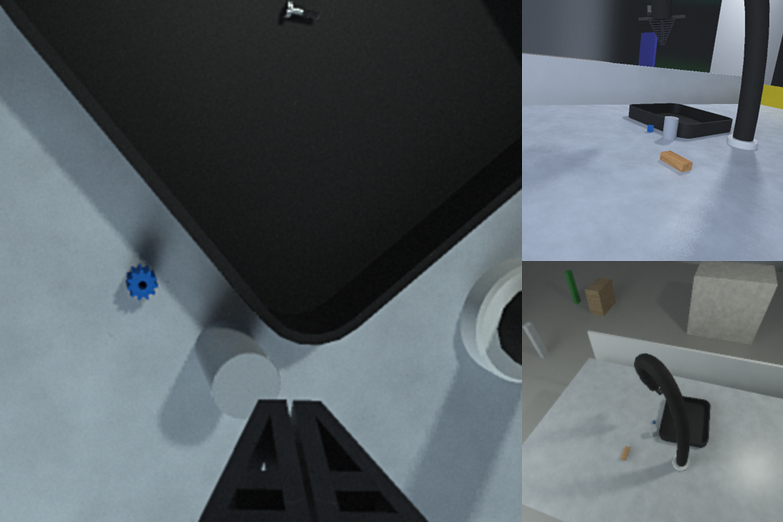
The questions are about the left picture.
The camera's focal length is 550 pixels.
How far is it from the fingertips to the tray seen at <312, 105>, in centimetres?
29

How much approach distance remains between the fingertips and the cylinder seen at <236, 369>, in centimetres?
17

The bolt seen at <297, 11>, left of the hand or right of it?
right

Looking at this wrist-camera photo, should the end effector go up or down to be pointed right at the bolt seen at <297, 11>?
up

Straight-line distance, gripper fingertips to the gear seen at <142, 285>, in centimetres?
26

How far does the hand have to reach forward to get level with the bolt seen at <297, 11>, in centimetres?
30

